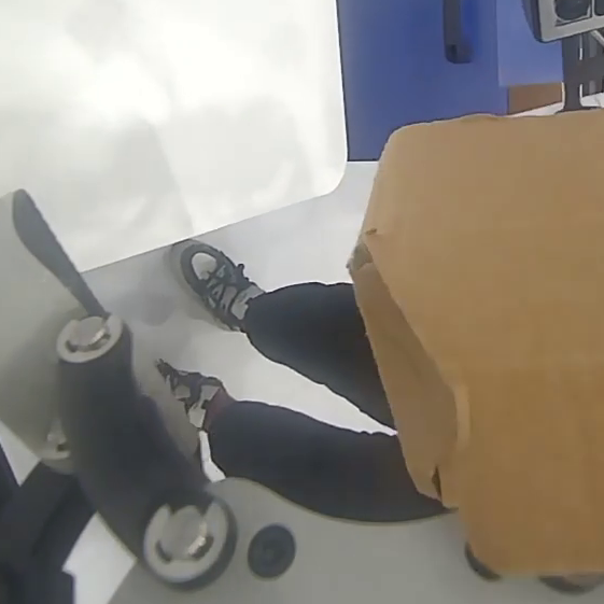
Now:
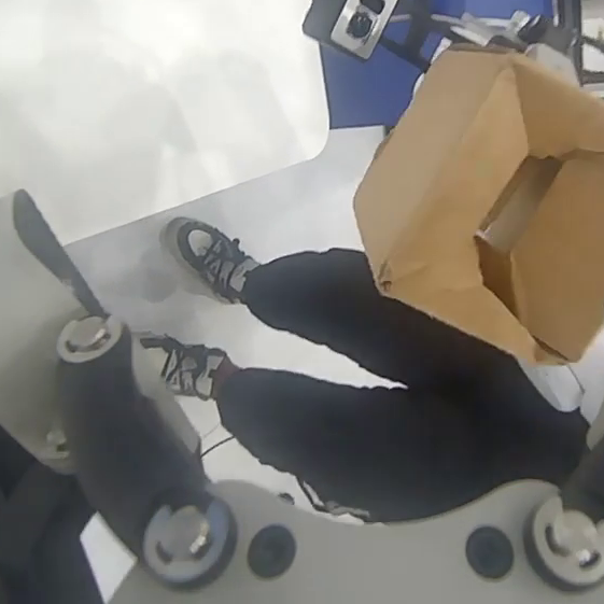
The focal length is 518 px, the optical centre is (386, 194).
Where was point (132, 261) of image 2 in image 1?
[132, 284]
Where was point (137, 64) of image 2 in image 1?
[149, 89]
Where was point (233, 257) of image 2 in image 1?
[236, 283]
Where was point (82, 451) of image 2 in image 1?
on the gripper
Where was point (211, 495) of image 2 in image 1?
on the gripper
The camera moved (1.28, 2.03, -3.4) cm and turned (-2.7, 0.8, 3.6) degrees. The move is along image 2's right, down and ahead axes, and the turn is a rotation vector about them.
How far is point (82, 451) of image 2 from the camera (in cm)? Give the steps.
Same point in image 1: it moves with the camera, so can't triangulate
Depth ~ 6.3 cm
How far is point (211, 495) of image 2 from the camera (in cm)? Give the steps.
Same point in image 1: it moves with the camera, so can't triangulate
Depth ~ 6.2 cm
